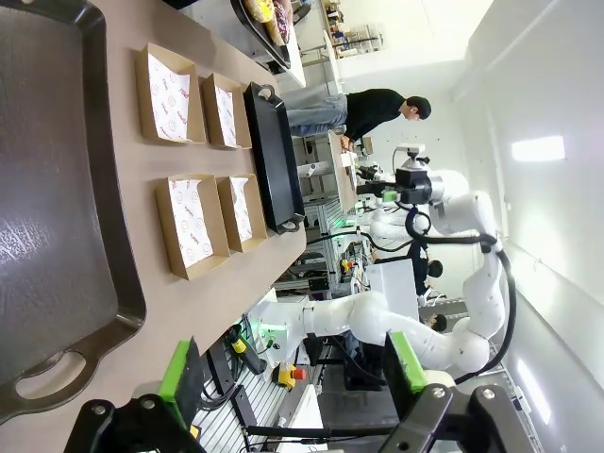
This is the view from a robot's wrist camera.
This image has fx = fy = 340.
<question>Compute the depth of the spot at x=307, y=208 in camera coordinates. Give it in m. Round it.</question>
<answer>About 2.6 m</answer>
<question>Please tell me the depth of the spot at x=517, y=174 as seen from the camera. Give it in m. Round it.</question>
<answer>About 3.0 m</answer>
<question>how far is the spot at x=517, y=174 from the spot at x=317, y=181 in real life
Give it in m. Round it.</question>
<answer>About 2.1 m</answer>
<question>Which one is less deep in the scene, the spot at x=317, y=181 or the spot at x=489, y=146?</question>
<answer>The spot at x=317, y=181</answer>
